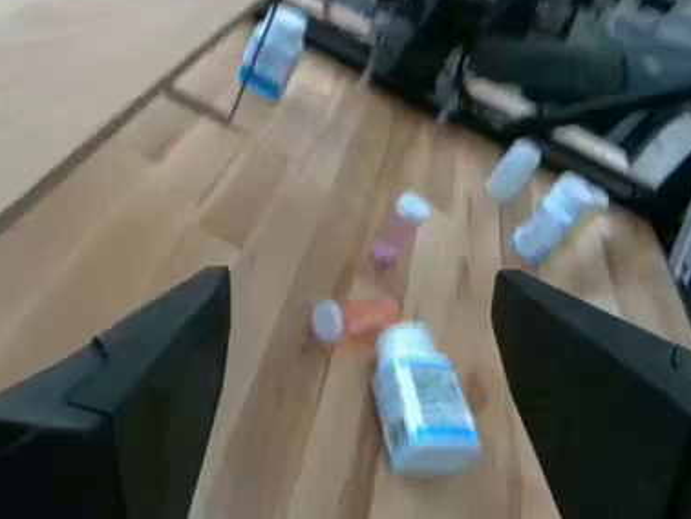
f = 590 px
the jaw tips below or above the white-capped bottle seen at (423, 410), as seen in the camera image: Above
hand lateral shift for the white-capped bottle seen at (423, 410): Right 4.9 cm
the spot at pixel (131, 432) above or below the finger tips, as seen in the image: Below
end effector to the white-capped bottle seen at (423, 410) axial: 18.5 cm
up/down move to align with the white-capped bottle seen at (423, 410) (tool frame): Down 18.1 cm
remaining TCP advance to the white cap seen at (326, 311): 25.4 cm
